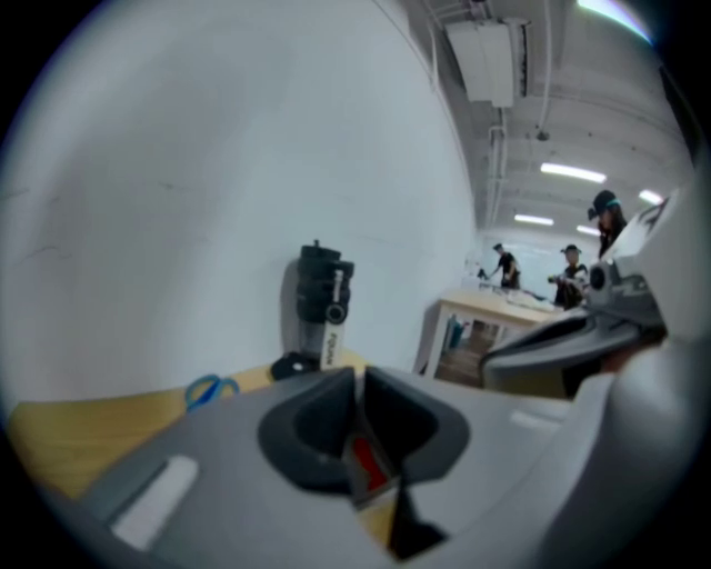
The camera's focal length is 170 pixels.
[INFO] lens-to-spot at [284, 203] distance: 22.0 centimeters
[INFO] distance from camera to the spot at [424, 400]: 6.0 centimeters
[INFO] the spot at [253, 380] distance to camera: 19.9 centimeters
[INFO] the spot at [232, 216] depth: 17.1 centimeters
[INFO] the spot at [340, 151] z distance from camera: 27.2 centimeters
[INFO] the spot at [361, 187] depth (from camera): 33.7 centimeters
